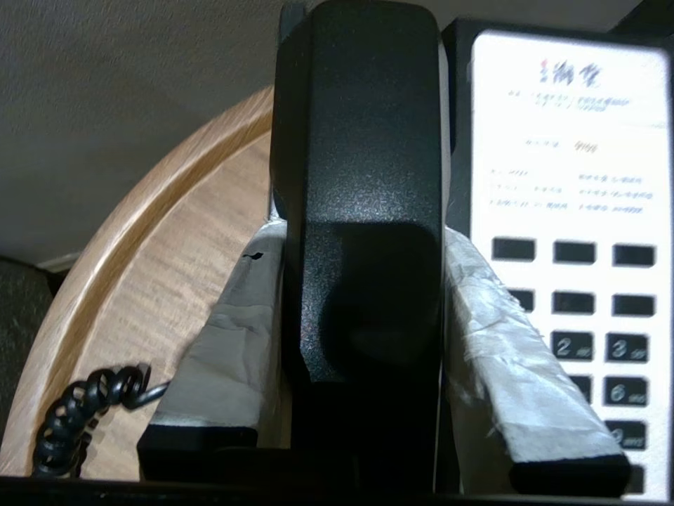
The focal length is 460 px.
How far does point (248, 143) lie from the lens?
0.681ft

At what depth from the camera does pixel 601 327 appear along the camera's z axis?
161 millimetres

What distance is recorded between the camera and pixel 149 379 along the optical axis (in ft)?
0.607

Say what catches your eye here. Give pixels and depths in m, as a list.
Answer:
- phone handset (367, 176): 0.096 m

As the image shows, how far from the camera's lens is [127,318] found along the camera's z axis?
19.0 centimetres

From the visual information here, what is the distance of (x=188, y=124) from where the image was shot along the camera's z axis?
1.318 feet

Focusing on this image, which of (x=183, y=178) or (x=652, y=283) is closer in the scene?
(x=652, y=283)

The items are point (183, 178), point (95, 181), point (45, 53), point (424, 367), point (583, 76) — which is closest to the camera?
point (424, 367)

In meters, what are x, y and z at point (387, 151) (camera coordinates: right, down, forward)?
(0.011, -0.021, 0.097)

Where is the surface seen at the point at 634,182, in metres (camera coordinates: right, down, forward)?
(0.104, -0.025, 0.165)

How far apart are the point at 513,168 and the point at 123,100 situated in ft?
0.960

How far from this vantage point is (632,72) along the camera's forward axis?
0.167 metres

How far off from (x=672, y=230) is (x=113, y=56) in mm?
308

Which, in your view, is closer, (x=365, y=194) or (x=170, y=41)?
(x=365, y=194)

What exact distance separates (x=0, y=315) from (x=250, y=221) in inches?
17.24

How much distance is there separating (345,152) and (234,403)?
56 mm

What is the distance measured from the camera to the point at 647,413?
0.164 meters

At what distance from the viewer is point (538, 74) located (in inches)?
6.30
